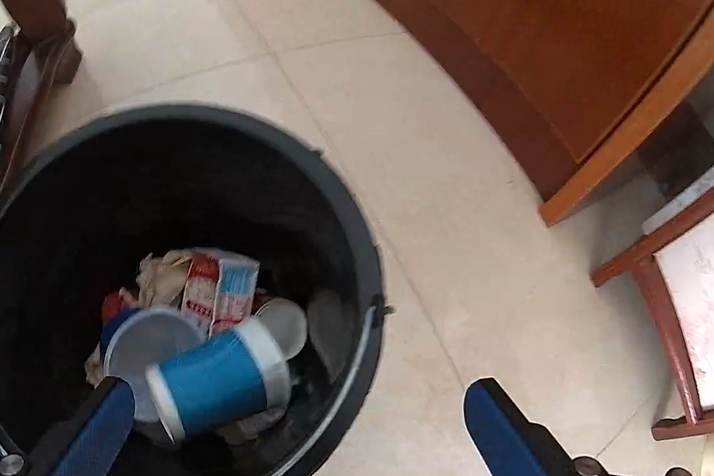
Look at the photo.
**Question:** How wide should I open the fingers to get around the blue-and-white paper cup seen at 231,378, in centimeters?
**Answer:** about 5.5 centimeters

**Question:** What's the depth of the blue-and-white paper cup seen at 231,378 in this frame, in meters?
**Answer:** about 0.244 meters

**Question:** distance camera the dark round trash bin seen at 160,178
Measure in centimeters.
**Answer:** about 27.1 centimeters

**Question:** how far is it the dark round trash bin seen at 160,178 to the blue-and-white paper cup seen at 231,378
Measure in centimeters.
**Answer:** about 15.1 centimeters

